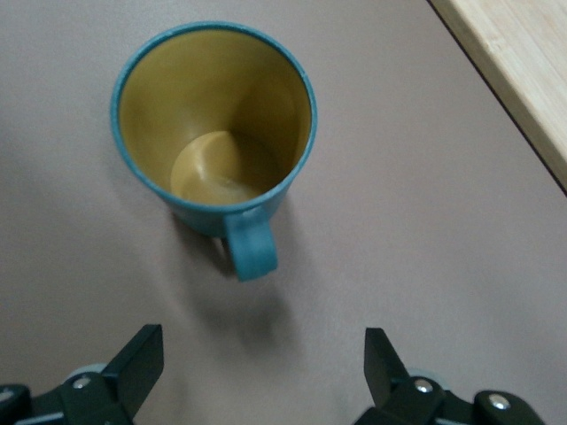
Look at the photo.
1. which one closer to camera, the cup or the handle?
handle
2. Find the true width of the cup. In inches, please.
3.2
